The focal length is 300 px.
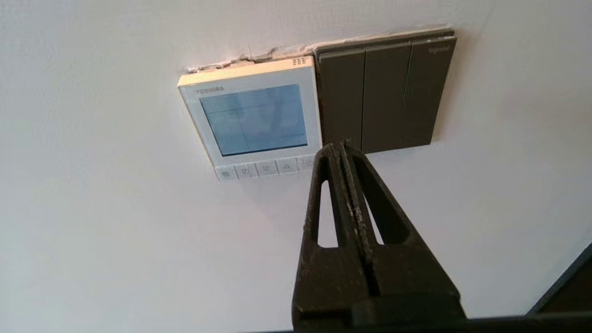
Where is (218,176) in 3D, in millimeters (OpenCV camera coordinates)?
(-62, 7, 236)

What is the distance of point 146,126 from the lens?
0.727 feet

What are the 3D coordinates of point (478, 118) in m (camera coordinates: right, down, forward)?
(0.145, -0.040, 0.237)

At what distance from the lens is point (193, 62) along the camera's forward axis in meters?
0.192

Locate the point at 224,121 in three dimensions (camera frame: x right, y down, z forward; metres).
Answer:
(-0.050, -0.032, 0.203)

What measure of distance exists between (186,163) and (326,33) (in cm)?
15.1

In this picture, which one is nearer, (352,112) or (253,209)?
(352,112)

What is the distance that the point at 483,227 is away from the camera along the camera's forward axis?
33.3cm

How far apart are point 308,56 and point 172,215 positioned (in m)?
0.199

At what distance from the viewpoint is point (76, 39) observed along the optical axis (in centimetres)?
16.9

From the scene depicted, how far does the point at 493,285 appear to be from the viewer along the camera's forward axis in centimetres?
41.9

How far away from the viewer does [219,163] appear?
22.6 cm

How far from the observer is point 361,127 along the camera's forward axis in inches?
8.59

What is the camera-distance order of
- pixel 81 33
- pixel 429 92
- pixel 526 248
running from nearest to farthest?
1. pixel 81 33
2. pixel 429 92
3. pixel 526 248

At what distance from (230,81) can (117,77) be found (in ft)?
0.251

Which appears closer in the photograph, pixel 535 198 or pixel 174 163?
pixel 174 163

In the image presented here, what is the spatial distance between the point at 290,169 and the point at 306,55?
8.5 cm

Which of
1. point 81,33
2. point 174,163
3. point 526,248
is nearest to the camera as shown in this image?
point 81,33

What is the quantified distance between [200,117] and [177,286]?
0.263 metres

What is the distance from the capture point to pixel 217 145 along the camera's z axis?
0.215 meters

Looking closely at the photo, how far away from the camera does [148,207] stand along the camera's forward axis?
276 millimetres

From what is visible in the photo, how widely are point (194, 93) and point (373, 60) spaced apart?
114mm

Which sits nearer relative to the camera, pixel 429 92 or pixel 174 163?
pixel 429 92
